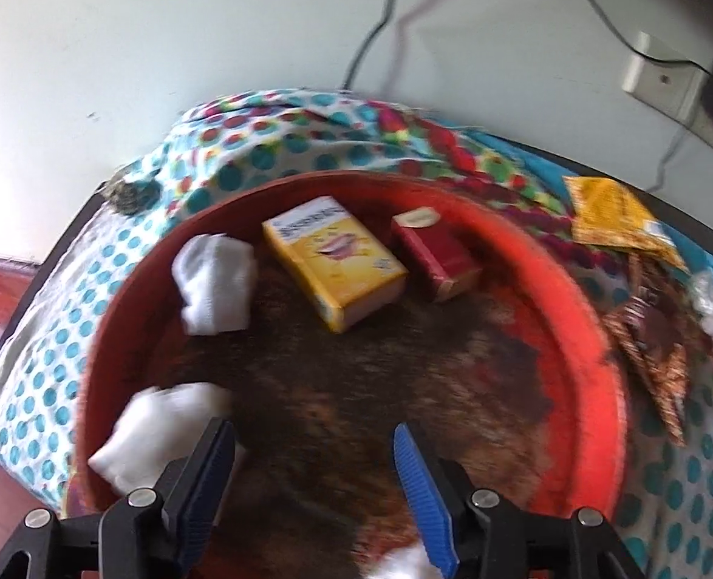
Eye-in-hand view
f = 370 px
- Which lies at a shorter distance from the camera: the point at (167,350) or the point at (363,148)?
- the point at (167,350)
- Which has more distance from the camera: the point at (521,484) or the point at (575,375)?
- the point at (575,375)
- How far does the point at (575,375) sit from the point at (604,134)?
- around 32.6 centimetres
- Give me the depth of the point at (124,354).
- around 19.8 centimetres
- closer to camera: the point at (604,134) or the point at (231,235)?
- the point at (231,235)
